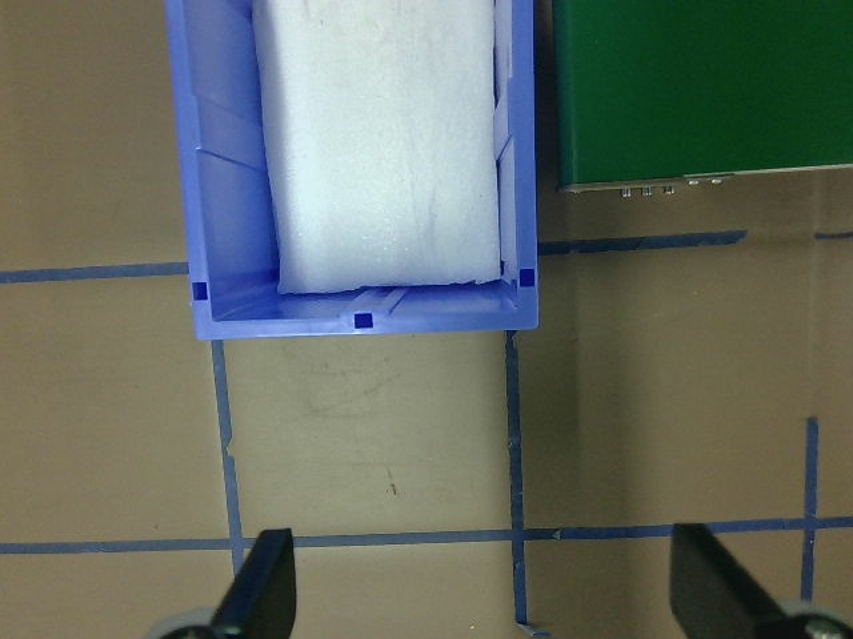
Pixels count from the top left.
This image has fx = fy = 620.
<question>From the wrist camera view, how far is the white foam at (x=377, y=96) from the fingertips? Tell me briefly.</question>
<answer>My estimate: 359 mm.</answer>
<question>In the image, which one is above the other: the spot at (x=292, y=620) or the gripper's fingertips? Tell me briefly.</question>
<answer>The gripper's fingertips appear above the spot at (x=292, y=620) in the image.</answer>
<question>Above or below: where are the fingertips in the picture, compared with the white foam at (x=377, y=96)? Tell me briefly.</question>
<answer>The fingertips appear below the white foam at (x=377, y=96) in the picture.</answer>
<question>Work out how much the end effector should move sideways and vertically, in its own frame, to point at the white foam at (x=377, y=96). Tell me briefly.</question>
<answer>Go 52 mm to the left and 185 mm up.</answer>
